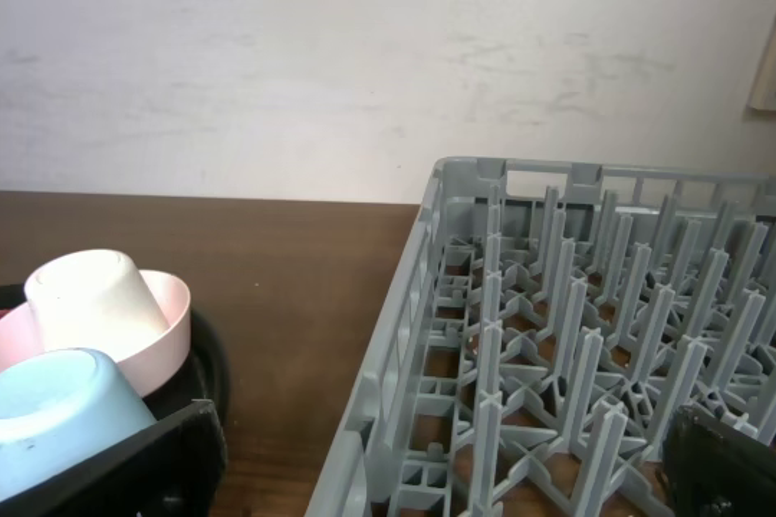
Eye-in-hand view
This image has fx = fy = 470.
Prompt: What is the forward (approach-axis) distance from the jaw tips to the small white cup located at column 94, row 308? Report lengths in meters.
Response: ~0.17 meters

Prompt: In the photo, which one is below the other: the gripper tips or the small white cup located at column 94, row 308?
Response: the gripper tips

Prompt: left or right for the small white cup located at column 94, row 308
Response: left

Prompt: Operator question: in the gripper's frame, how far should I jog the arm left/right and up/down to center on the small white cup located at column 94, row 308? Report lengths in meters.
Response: 0.22 meters left / 0.08 meters down

